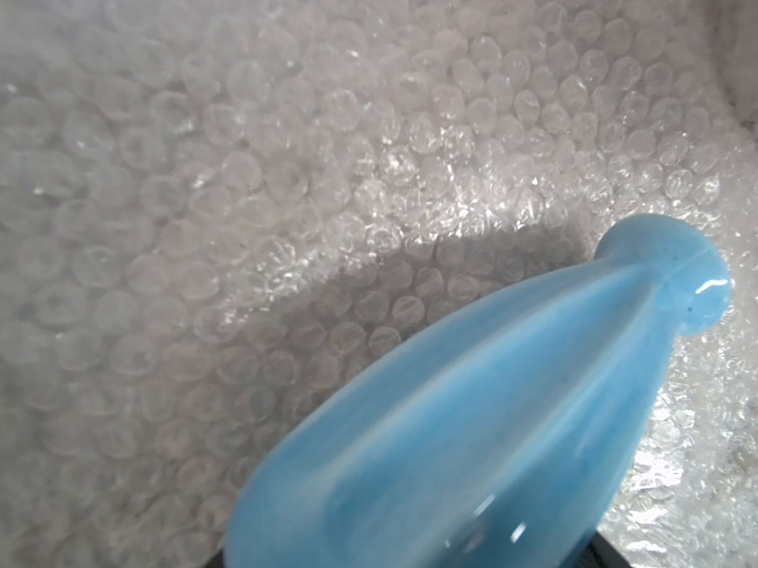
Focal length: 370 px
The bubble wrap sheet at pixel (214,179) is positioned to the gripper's left.
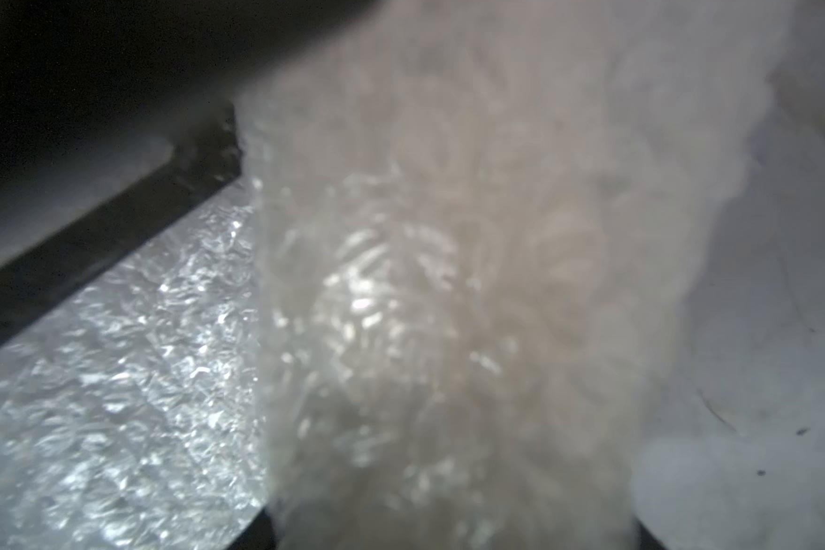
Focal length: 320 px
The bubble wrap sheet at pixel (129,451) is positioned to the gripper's left.
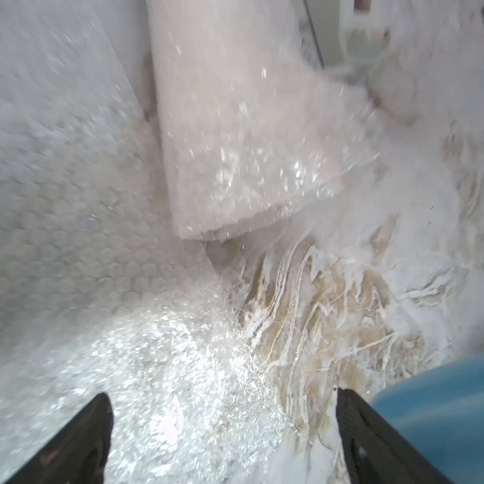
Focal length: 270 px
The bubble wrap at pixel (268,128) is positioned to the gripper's right.
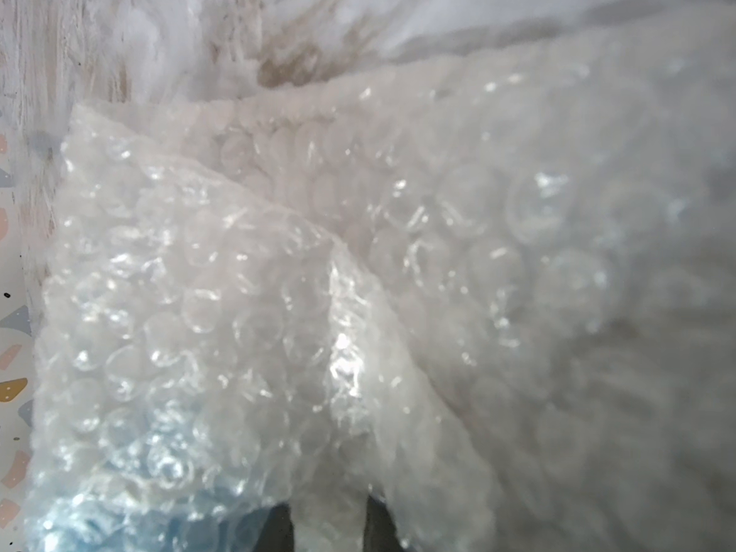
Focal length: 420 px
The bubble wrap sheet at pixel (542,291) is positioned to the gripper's right.
